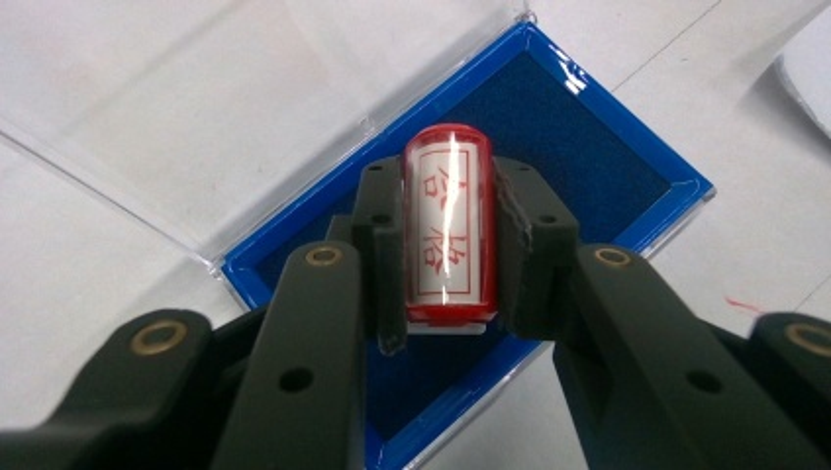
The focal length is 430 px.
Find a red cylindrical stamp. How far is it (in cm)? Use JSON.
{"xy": [447, 161], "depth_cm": 10.3}
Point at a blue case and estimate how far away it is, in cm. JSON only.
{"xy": [520, 93], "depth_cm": 14.2}
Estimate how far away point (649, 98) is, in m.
0.15
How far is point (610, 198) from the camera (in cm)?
13.1
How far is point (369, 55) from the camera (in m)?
0.17
